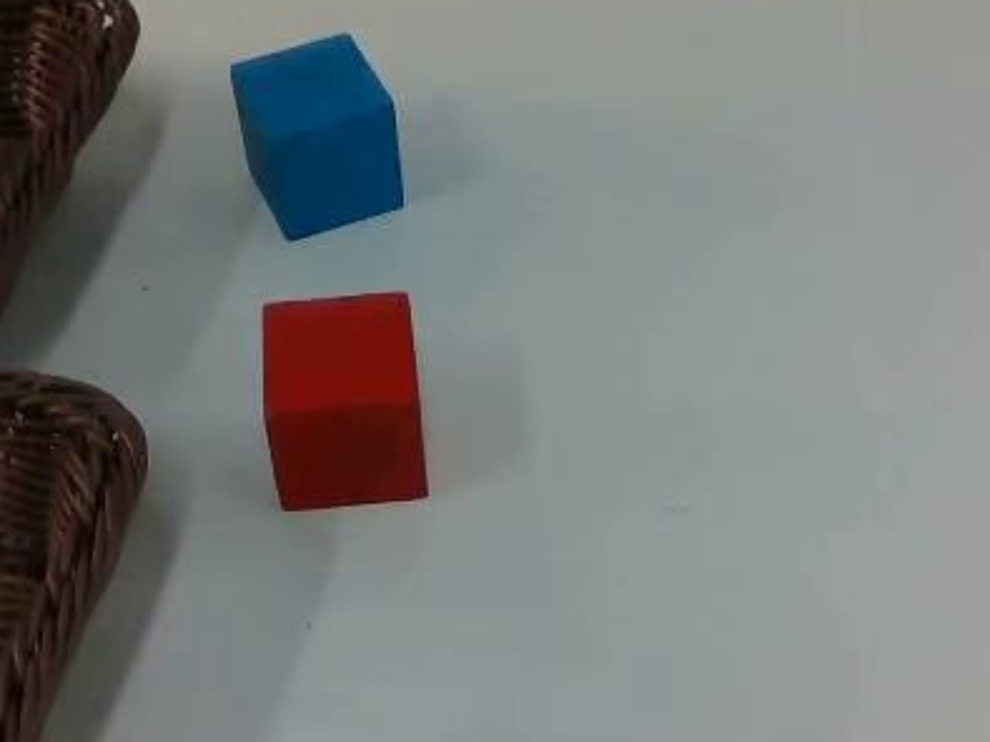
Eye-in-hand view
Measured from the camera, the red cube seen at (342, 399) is 18 inches away.
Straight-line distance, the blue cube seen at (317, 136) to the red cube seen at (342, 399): 5 inches.
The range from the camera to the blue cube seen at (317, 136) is 22 inches.
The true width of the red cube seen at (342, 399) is 2 inches.
